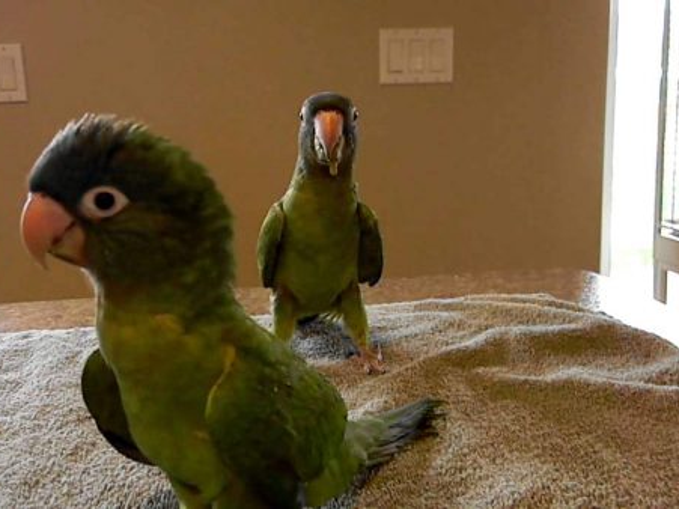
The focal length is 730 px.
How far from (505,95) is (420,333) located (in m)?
0.79

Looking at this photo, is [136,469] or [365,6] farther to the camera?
[365,6]

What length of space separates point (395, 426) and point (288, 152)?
93 cm

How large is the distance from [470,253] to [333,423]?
1123 mm

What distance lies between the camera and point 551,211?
1598 mm

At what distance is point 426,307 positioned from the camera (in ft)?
3.27

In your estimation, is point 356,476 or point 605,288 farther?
point 605,288

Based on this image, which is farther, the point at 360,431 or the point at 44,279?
the point at 44,279

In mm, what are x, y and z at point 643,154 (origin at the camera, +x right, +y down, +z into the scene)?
(741, -244, 1791)

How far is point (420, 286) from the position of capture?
1.20m

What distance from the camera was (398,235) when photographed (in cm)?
156

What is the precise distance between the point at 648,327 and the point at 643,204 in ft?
3.23

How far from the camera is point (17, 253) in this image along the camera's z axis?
147 cm

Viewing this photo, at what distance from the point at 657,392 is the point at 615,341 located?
0.43ft

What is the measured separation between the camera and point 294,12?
4.71ft

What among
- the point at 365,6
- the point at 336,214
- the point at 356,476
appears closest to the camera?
the point at 356,476

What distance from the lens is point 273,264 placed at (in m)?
0.85

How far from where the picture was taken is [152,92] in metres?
1.44

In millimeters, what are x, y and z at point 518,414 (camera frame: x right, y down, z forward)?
(169, 151, 692)

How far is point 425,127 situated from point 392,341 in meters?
0.73

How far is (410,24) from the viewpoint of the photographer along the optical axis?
4.81 ft

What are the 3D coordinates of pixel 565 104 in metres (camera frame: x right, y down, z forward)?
(0.48, -0.32, 1.55)

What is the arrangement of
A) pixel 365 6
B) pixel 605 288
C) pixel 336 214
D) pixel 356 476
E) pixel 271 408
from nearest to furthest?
pixel 271 408
pixel 356 476
pixel 336 214
pixel 605 288
pixel 365 6
